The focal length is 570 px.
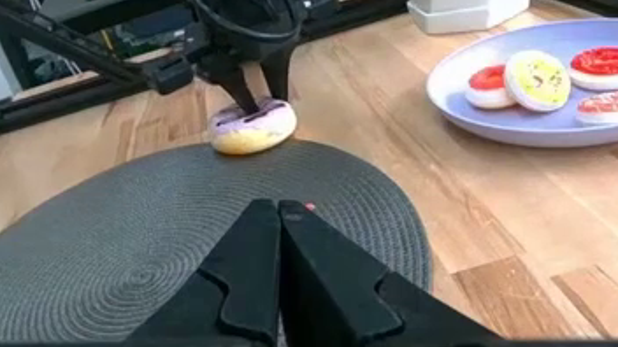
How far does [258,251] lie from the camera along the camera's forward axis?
8.1 cm

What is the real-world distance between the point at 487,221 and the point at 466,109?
0.132 metres

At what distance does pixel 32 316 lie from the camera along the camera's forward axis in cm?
37.2

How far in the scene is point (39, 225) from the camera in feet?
1.556

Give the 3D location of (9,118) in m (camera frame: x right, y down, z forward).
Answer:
(-0.402, -0.073, 0.719)

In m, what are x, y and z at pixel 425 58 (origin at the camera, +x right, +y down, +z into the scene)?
(0.118, -0.119, 0.604)

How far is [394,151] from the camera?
461mm

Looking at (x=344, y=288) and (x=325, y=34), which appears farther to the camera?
(x=325, y=34)

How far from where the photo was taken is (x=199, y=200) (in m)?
0.453

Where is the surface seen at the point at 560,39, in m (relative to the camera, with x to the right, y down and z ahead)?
(0.220, -0.120, 0.531)

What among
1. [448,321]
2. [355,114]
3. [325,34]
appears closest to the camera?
[448,321]

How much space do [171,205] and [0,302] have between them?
14.4cm

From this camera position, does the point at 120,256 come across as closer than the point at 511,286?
No

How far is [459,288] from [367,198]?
10.1 centimetres

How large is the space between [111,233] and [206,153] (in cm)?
12.4

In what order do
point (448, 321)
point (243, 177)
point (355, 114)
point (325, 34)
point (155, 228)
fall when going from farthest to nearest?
point (325, 34) > point (355, 114) > point (243, 177) > point (155, 228) > point (448, 321)

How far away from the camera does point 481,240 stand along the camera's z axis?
13.86 inches

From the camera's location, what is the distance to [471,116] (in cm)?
46.1

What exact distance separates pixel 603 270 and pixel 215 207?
253mm

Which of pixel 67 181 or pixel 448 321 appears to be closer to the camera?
pixel 448 321

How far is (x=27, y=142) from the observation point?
671 mm

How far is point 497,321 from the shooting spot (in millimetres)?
301

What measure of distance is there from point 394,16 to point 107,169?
0.421 m
